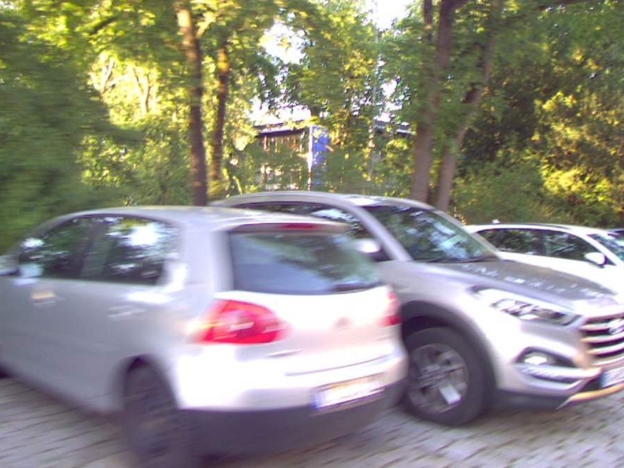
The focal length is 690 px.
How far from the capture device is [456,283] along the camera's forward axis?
16.8ft

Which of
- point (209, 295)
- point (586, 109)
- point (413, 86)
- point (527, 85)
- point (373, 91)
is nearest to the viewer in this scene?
point (209, 295)

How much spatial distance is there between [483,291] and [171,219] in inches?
88.4

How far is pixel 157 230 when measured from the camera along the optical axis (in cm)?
404

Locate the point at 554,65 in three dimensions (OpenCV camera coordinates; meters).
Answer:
(7.78, -5.31, 23.87)

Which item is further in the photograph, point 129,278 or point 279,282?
point 129,278

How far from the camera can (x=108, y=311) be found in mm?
4075

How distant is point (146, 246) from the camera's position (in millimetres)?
4394

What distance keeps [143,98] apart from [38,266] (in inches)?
1410

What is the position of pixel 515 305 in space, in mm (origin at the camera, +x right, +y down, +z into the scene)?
(1374, 475, 5008)

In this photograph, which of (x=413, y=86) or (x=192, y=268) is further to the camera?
(x=413, y=86)

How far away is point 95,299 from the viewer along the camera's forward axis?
4.16 m

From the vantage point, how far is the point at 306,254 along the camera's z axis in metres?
4.57

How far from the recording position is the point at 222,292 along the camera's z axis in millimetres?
3581

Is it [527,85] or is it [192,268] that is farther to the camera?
[527,85]

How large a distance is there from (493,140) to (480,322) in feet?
67.0

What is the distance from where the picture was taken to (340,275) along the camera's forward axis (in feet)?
13.2

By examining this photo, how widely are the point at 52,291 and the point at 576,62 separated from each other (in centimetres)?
2168

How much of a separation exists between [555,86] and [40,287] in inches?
842

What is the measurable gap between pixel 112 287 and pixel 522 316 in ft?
8.92

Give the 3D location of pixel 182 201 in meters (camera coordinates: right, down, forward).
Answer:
(-0.81, -0.20, 4.23)

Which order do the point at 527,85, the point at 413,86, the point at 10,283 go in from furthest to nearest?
the point at 527,85 → the point at 413,86 → the point at 10,283

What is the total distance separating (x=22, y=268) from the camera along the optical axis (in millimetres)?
5087
